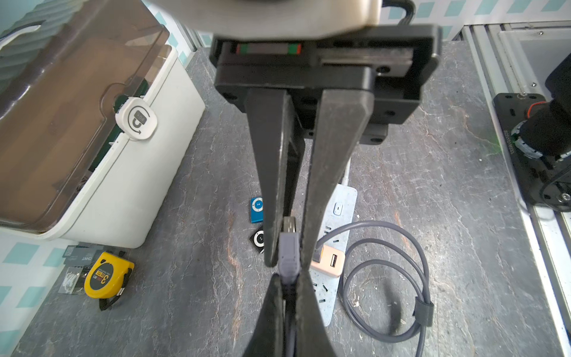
Which lies at the greater depth: the point at [243, 82] or the point at [249, 191]?
point at [249, 191]
How far off is the point at [54, 54] from whoever took this picture (inches)?
8.5
Tell me the distance between the camera and the point at [484, 287]. Answer in inches.
9.9
Let me know the depth of the point at [385, 245]. Answer in inches.
11.3
how far the point at [325, 295] from the point at [54, 54]
Answer in inches.
15.8
The point at [325, 295] is how far from the camera (inches)?
9.8
What distance is there between the point at [385, 245] and the point at [484, 287] (inches)?
4.7
From this vantage point, how far off is the point at [500, 297] (inches)?
9.6
